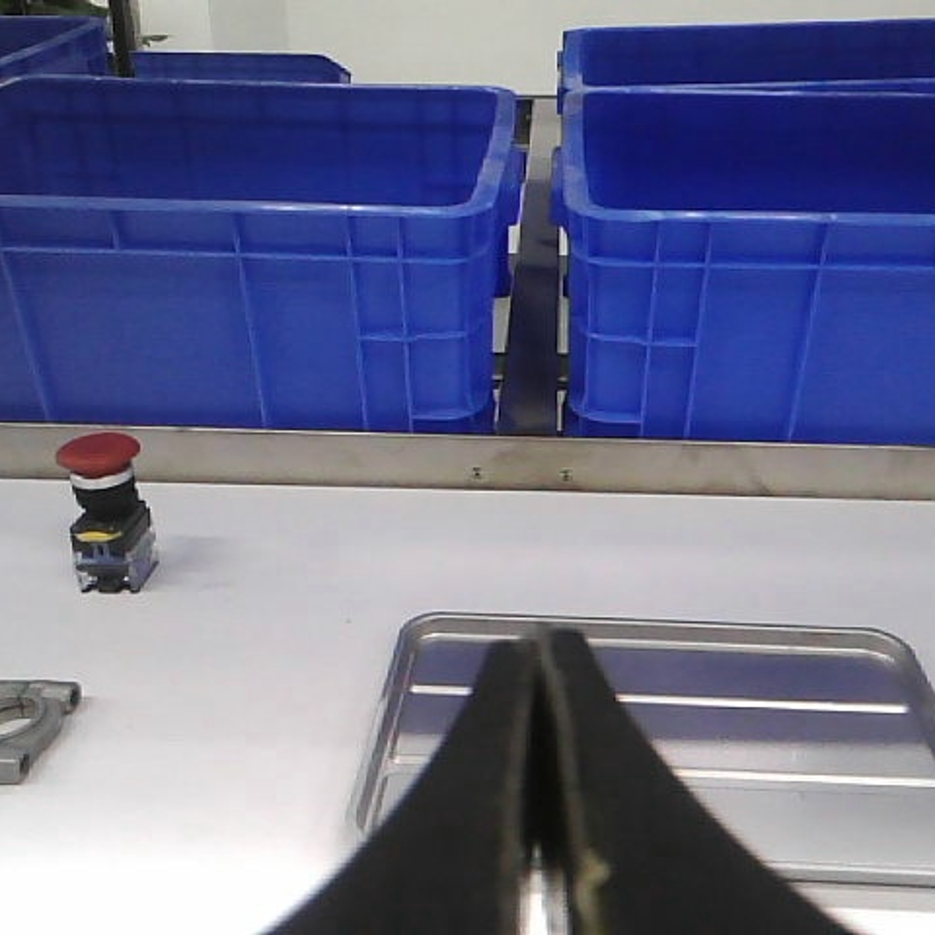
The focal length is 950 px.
Question: Is the tray at pixel (813, 739) less than 53 cm from the gripper's fingertips? Return a boolean.
Answer: True

